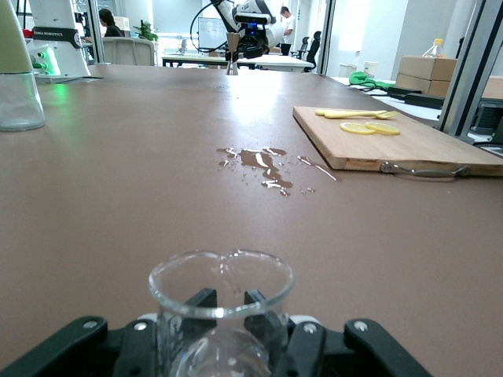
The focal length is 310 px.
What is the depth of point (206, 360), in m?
0.115
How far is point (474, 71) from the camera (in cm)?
49.8
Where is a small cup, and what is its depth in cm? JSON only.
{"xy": [222, 320], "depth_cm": 10.6}
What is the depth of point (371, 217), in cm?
28.3
